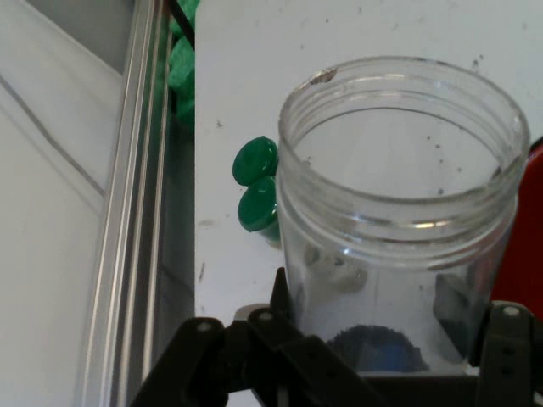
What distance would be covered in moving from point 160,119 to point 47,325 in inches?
14.20

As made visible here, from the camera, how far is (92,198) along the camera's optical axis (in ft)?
2.358

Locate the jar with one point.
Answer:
(399, 213)

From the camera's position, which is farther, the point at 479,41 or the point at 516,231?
the point at 479,41

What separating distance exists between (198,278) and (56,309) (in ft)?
0.717

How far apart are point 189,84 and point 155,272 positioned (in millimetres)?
346

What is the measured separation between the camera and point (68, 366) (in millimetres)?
575

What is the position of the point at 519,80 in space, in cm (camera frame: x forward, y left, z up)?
(35.6, -17.1, 8.5)

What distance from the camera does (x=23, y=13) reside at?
2.564ft

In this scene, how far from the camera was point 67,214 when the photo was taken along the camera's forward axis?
2.206ft

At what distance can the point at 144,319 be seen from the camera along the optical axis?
23.01 inches

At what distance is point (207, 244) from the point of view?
497 mm

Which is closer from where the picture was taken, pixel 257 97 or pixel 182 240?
pixel 257 97

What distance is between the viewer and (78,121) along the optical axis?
2.513 ft

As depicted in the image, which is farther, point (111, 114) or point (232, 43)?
point (111, 114)

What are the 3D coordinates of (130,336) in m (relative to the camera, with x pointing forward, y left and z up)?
(0.553, 0.151, -0.142)

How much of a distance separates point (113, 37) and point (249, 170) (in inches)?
28.37

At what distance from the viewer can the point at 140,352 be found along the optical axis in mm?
556
